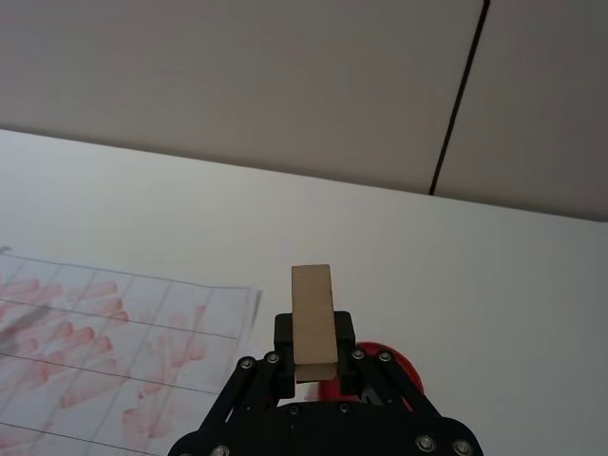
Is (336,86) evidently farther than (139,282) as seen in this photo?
Yes

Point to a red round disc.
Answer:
(408,371)

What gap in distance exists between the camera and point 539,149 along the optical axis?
337 mm

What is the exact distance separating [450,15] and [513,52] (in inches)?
2.31

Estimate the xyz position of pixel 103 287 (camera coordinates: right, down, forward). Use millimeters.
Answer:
(-164, 48, 301)

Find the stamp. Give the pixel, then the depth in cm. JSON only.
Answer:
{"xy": [313, 319], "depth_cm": 16.0}

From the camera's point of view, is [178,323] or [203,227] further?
[203,227]

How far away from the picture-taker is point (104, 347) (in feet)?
0.884

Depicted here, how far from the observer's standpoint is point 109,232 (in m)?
0.338

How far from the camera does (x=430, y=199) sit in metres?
0.378

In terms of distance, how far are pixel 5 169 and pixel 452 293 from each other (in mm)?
467

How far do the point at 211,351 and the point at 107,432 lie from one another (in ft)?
0.259

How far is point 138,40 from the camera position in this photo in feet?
1.191

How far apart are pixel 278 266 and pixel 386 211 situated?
122 mm

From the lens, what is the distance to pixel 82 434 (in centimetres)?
23.6

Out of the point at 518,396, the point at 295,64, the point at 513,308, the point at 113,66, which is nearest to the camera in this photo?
the point at 518,396

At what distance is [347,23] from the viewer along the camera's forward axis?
310 mm

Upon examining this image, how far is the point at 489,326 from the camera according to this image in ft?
0.947

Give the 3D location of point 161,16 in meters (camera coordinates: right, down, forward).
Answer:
(-0.134, -0.197, 0.344)
